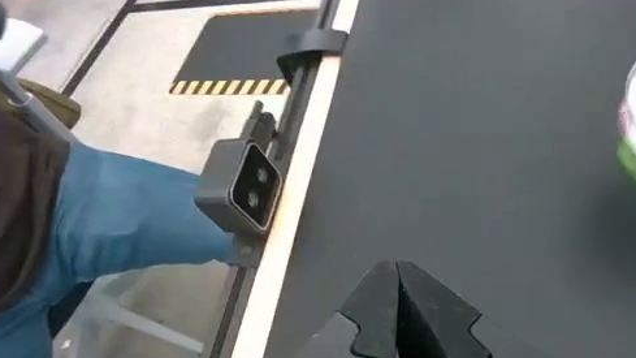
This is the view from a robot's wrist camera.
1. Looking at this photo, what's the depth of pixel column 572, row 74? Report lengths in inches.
About 10.7 in
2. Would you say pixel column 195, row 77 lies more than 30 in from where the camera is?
Yes
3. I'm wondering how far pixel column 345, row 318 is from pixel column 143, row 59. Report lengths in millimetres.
About 2097 mm
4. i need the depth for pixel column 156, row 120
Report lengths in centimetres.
About 169.2 cm
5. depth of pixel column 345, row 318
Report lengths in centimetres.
About 7.1 cm
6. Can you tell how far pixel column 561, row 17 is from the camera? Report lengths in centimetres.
About 30.2 cm
